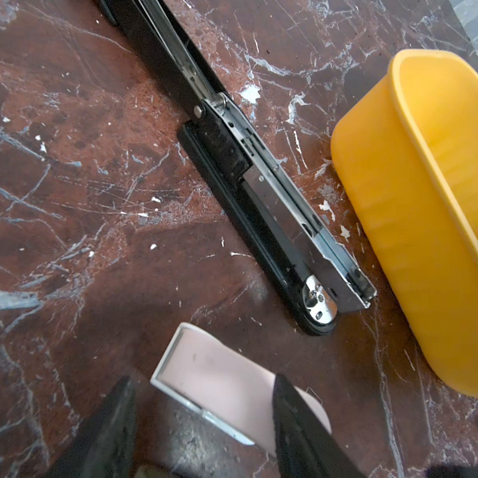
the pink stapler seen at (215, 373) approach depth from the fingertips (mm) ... 13
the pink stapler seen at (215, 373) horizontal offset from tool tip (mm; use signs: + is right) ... 6
